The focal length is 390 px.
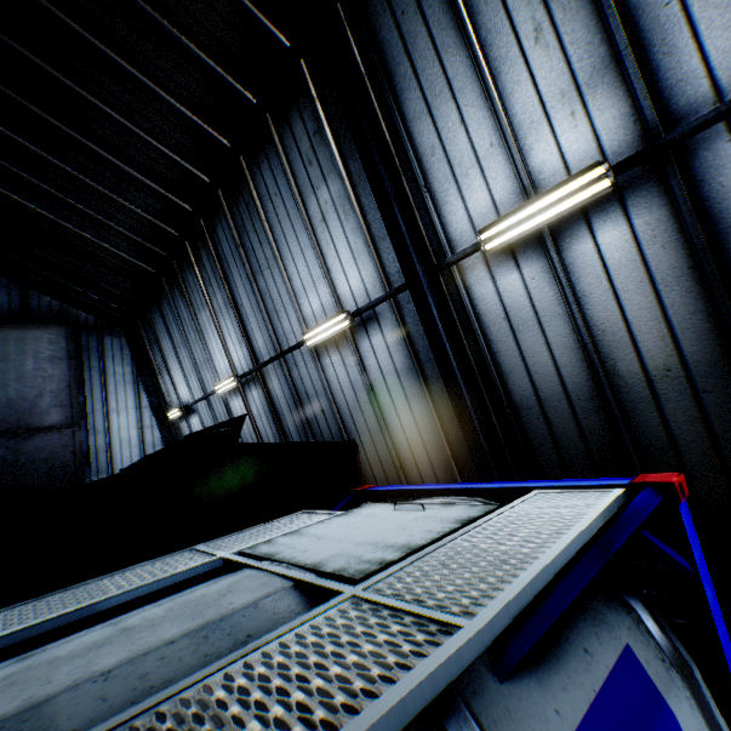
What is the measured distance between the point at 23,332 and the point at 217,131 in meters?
12.8

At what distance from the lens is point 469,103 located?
18.5ft

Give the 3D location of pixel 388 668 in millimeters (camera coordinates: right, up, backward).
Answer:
(62, -834, -1064)

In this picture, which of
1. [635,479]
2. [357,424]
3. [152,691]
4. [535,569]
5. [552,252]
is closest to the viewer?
[152,691]

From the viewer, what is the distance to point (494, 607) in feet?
4.17

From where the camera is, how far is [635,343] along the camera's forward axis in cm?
501

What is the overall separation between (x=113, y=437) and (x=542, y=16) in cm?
1951

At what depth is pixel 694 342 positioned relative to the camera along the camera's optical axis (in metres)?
4.62

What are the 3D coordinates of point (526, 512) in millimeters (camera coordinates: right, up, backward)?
(960, -877, -2330)

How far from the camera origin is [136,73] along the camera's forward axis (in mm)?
8294

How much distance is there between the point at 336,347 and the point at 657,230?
6.08 metres

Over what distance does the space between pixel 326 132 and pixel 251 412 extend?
8475 mm

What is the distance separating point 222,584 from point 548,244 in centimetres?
539

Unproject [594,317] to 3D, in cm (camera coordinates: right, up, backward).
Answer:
(306, 65, -525)

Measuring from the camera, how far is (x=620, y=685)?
1.70 meters

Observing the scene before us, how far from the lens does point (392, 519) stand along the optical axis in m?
2.75

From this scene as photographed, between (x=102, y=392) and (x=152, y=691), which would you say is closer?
(x=152, y=691)

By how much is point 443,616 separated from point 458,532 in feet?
3.00

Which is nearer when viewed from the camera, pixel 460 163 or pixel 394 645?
pixel 394 645

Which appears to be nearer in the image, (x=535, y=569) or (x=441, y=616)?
(x=441, y=616)

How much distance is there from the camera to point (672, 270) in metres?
4.59

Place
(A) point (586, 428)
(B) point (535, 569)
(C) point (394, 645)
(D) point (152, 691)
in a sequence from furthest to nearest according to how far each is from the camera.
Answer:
(A) point (586, 428), (B) point (535, 569), (D) point (152, 691), (C) point (394, 645)

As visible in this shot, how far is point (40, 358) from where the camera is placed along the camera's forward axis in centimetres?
1558
